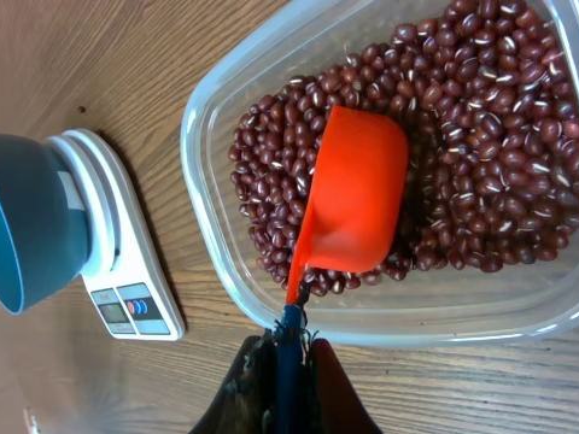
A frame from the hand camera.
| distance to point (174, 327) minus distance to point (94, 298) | -8.9 cm |
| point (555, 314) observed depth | 9.7 cm |
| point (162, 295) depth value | 35.4 cm |
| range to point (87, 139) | 35.7 cm |
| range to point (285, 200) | 17.2 cm |
